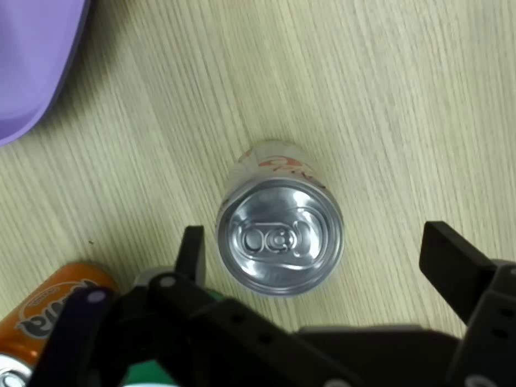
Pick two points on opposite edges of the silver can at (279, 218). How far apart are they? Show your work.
Physical size ≈ 5.1 cm
Edge pixels: (217, 218), (341, 218)
Size in the image = 341 - 217 = 124 px
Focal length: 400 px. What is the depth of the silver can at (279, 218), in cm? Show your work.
Distance = focal length · physical size / size in the image = 400 · 5.1 / 124 = 16.5 cm
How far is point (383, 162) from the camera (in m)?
0.26
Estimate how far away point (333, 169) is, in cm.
26.7
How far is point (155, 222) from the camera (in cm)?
28.6
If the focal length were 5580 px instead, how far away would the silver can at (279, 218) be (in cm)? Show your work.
Distance = focal length · physical size / size in the image = 5580 · 5.1 / 124 = 229.5 cm
